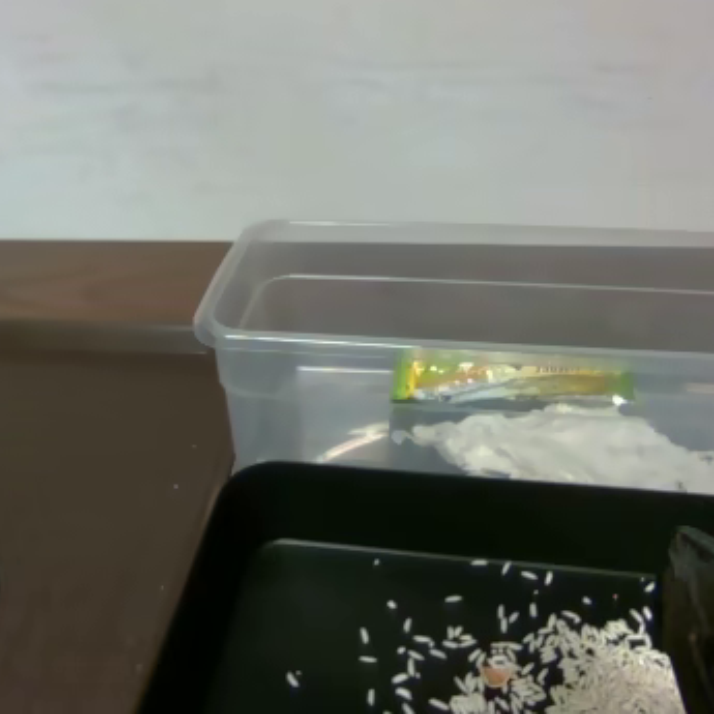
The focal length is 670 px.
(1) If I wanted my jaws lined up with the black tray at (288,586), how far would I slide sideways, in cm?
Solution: Left by 1.3 cm.
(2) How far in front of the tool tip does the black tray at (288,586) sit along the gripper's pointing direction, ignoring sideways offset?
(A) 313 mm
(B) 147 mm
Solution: B
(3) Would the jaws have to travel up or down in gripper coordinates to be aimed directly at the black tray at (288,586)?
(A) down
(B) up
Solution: A
